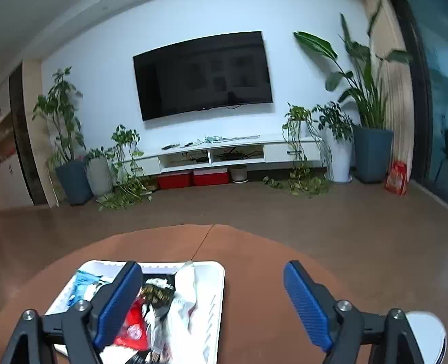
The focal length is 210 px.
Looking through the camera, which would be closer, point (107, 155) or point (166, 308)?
point (166, 308)

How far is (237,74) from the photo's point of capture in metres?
1.88

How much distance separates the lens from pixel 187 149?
201.0 cm

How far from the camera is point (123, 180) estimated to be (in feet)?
6.99

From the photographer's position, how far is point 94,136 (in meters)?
2.17

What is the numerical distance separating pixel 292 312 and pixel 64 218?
8.583ft

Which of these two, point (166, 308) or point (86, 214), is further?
point (86, 214)

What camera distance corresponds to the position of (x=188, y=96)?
1.99 m

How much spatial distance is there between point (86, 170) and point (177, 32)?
184.6 cm

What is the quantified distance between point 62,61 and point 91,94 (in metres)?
0.88

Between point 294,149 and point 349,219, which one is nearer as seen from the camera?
point 349,219

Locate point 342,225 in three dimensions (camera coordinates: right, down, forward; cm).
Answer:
(82.3, 27.4, 125.6)

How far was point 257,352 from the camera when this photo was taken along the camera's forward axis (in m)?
0.19

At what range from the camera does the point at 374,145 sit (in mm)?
1607

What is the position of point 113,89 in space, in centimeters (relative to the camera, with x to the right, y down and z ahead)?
(-123.1, -109.8, 199.7)

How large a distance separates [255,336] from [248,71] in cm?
209.8

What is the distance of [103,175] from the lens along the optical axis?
6.847 feet
